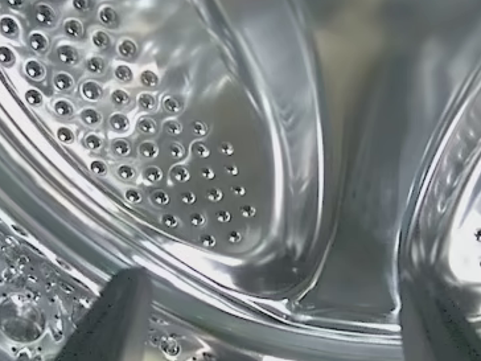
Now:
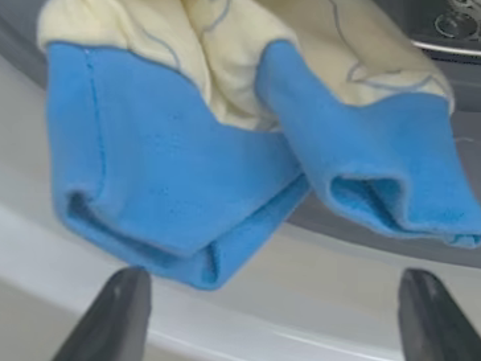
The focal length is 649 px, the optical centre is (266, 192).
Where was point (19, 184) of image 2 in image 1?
out of view
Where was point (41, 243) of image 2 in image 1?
out of view
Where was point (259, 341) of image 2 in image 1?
out of view
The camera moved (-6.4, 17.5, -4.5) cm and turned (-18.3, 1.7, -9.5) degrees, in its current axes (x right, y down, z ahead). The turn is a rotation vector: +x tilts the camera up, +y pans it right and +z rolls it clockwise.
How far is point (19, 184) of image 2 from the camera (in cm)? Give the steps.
Same point in image 1: out of view, so can't triangulate
Depth by eye ≈ 22.2 cm
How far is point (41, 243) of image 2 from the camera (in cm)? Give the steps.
Same point in image 1: out of view, so can't triangulate
Depth by eye ≈ 23.8 cm
